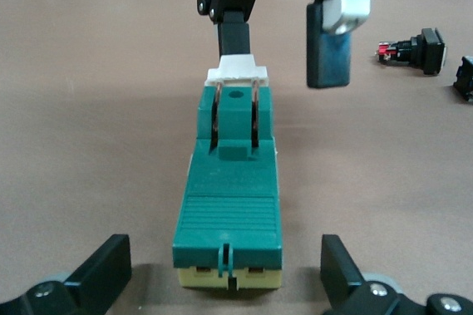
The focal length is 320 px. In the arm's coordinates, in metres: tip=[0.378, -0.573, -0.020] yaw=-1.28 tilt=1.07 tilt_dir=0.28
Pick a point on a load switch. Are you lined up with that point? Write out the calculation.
Load switch: pixel (231, 194)
Spot straight below the gripper: (225, 253)
Gap right in the image ≈ 0.004 m
Gap up in the image ≈ 0.002 m
Image right, in the arm's axes = (cos(yaw), sin(yaw)) = (cos(-1.28), sin(-1.28)) = (0.287, -0.958)
Image up, in the arm's axes = (-sin(yaw), cos(yaw)) = (0.958, 0.287)
Move = gap right * image right + gap up * image up = 0.004 * (0.287, -0.958) + 0.002 * (0.958, 0.287) = (0.003, -0.003) m
Target = tip + move = (0.378, -0.573) + (0.003, -0.003) = (0.381, -0.576) m
Distance to move = sqrt(0.003^2 + (-0.003)^2) = 0.004 m
Lined up (within 0.02 m)? 0.004 < 0.02, so yes
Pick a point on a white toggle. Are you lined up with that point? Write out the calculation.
White toggle: pixel (237, 71)
Spot straight below the gripper: (225, 253)
Gap right in the image ≈ 0.005 m
Gap up in the image ≈ 0.088 m
Image right, in the arm's axes = (cos(yaw), sin(yaw)) = (cos(-1.28), sin(-1.28)) = (0.287, -0.958)
Image up, in the arm's axes = (-sin(yaw), cos(yaw)) = (0.958, 0.287)
Move = gap right * image right + gap up * image up = 0.005 * (0.287, -0.958) + 0.088 * (0.958, 0.287) = (0.086, 0.020) m
Target = tip + move = (0.378, -0.573) + (0.086, 0.020) = (0.464, -0.553) m
Distance to move = sqrt(0.086^2 + 0.020^2) = 0.088 m
Lined up (within 0.02 m)? 0.088 >= 0.02, so no
